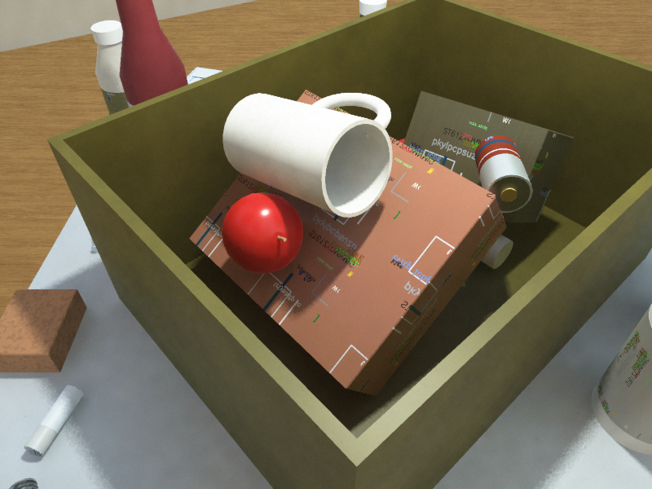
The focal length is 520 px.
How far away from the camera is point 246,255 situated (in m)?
0.363

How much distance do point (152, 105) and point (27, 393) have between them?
244 millimetres

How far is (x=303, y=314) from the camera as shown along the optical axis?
38.4cm

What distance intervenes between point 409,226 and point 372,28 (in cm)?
23.7

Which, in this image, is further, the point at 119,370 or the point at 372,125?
the point at 119,370

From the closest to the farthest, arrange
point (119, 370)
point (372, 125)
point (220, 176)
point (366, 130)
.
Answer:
point (372, 125)
point (366, 130)
point (119, 370)
point (220, 176)

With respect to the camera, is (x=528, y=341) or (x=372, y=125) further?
(x=372, y=125)

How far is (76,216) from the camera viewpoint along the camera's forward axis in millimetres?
557

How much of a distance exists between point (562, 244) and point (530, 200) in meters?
0.097

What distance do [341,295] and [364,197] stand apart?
72mm

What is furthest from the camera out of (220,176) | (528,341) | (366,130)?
(220,176)

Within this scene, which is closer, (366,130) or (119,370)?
(366,130)

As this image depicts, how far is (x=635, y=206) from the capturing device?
315 mm

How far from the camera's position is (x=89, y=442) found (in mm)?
381

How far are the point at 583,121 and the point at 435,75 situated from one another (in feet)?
0.558

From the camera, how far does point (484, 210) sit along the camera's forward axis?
0.353m

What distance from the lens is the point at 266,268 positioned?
0.372 metres

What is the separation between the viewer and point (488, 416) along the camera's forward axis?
1.165 feet

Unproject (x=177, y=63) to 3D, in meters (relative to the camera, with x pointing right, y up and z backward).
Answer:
(-0.138, 0.167, -0.485)

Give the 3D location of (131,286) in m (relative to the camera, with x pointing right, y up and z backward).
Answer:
(-0.145, -0.031, -0.391)

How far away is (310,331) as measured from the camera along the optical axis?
0.377 metres

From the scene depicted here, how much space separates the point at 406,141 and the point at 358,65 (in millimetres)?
93

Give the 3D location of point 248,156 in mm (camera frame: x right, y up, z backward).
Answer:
(-56, 64, -377)
